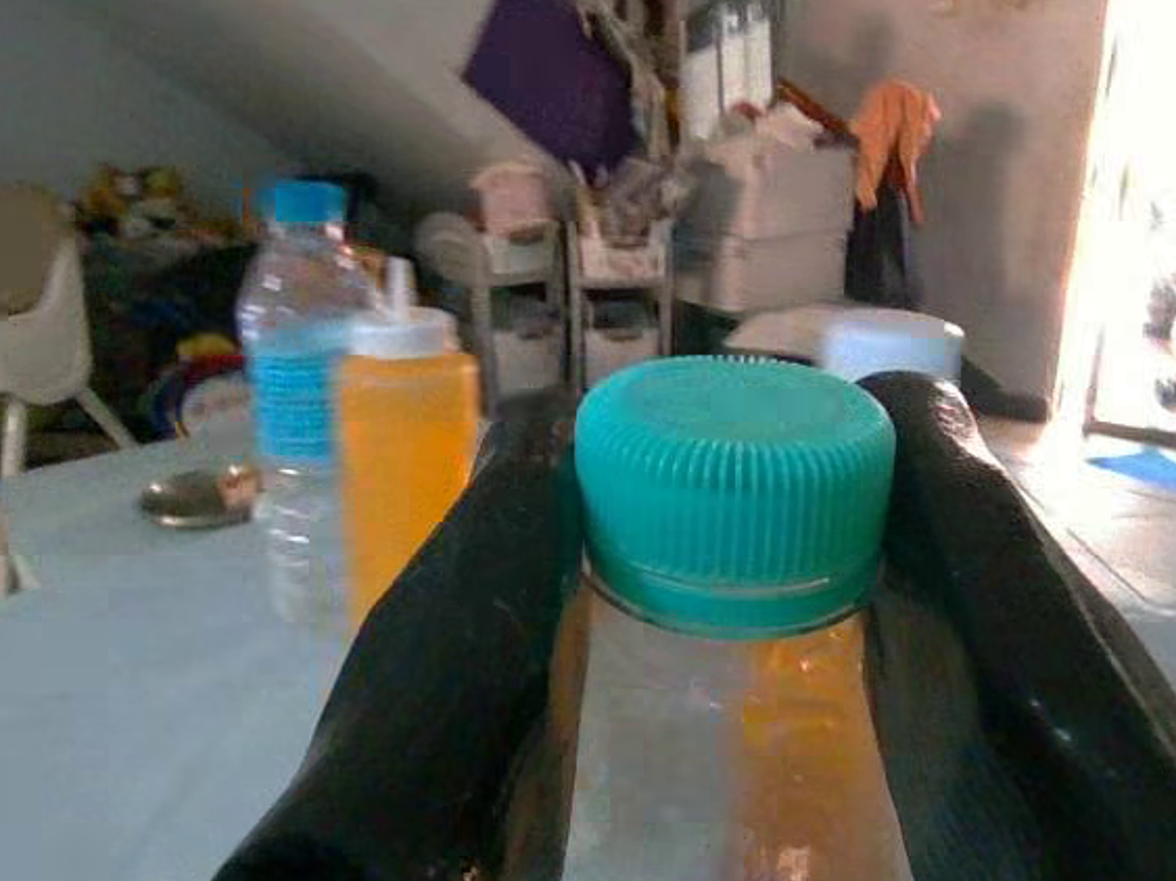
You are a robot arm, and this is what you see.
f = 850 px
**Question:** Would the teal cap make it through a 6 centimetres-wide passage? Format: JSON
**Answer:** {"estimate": true}

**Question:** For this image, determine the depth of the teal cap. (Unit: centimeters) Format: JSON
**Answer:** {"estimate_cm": 6.8}

